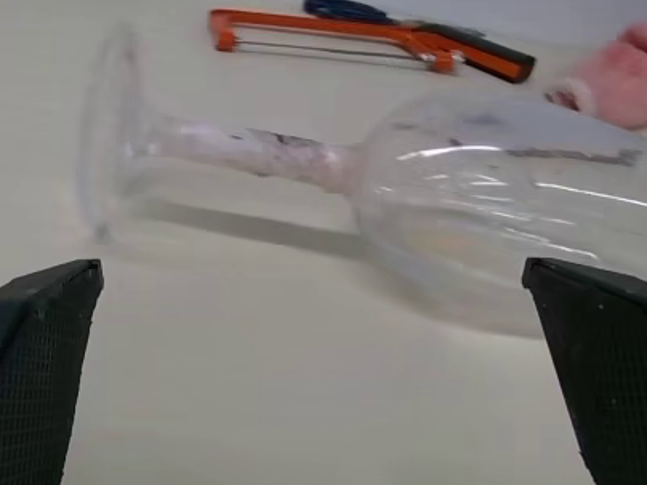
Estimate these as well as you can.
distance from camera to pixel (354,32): 54 cm
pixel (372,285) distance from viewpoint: 22 cm
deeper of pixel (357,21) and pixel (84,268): pixel (357,21)
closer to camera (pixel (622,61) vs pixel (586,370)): pixel (586,370)
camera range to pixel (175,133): 22 cm
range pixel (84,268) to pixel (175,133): 14 cm
